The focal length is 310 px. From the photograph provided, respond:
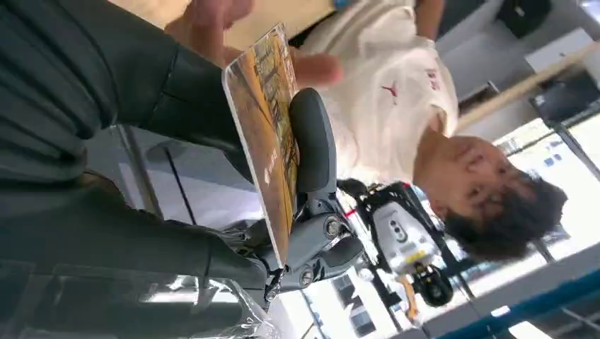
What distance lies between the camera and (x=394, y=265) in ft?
5.74

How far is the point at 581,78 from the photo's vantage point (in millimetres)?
2189

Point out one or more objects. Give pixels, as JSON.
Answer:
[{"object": "card", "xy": [265, 133]}]

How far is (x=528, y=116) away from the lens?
239.6 cm

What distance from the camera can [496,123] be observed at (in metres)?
2.47

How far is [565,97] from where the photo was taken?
7.317 ft

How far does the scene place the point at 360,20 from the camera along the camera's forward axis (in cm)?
65.8

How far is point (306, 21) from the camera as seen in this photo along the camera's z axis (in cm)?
61.1

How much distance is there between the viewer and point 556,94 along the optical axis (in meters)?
2.24

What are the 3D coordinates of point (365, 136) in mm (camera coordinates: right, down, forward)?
(141, -76, 667)
